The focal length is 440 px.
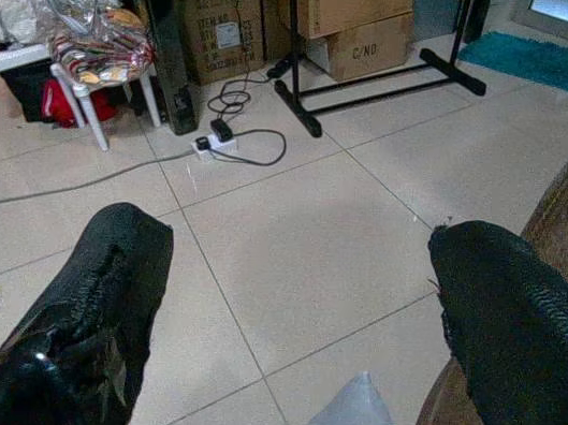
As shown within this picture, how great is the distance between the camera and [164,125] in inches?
58.25

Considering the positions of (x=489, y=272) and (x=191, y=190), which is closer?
(x=489, y=272)

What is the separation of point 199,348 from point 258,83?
3.457 ft

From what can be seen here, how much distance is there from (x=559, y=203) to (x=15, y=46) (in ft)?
5.317

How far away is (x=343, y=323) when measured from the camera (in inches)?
37.08

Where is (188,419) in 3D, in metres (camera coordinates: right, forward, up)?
(-0.179, 0.830, -0.386)

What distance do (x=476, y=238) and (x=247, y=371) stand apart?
2.828ft

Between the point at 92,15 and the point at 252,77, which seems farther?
the point at 252,77

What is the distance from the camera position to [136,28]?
123.2 cm

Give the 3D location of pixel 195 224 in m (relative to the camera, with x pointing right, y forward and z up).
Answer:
(-0.232, 1.150, -0.032)

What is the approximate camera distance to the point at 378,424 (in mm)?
473

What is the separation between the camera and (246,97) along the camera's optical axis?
5.156ft

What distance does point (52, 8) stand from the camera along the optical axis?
1.175m

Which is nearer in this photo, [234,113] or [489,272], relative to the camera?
[489,272]

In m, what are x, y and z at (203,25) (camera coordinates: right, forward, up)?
(-0.285, 1.511, 0.664)

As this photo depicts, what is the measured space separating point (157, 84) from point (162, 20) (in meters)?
0.242

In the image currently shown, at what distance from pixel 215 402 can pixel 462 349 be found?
850mm

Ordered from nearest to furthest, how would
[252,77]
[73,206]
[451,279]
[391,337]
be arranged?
[451,279], [391,337], [73,206], [252,77]

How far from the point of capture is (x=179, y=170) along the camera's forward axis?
1.307 metres

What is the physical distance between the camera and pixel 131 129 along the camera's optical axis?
147.2cm

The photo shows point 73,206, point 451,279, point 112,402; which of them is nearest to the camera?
point 112,402

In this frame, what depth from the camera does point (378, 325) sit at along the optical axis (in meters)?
0.934

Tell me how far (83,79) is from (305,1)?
732 millimetres
